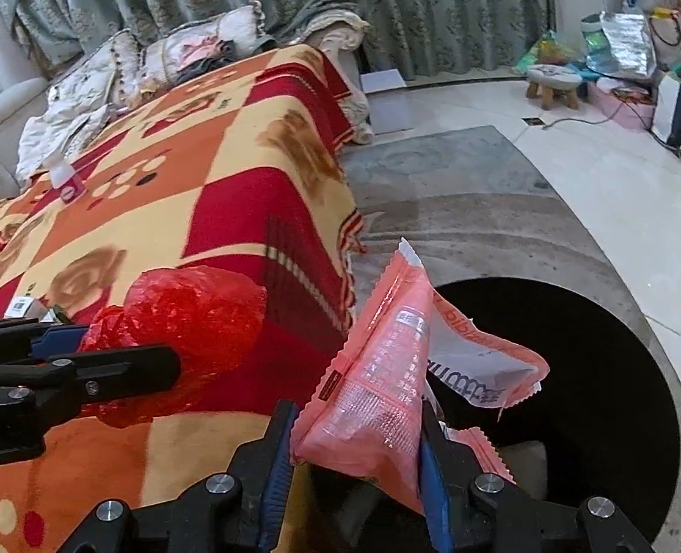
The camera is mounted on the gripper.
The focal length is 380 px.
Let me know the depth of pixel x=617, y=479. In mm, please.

Approximately 157 mm.

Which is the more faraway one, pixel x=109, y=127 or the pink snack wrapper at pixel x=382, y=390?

Pixel x=109, y=127.

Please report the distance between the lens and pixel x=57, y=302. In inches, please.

Approximately 12.8 in.

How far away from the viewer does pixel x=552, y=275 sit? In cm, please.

Approximately 78.4 cm.

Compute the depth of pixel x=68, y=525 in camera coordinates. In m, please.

Approximately 0.151 m.

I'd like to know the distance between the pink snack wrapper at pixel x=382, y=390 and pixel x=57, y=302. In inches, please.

Approximately 15.5 in.

